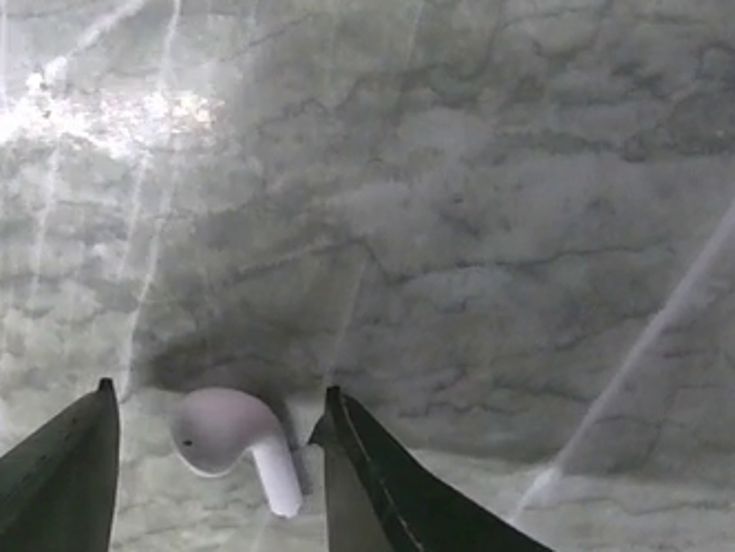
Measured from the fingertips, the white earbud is 0.3 cm away.
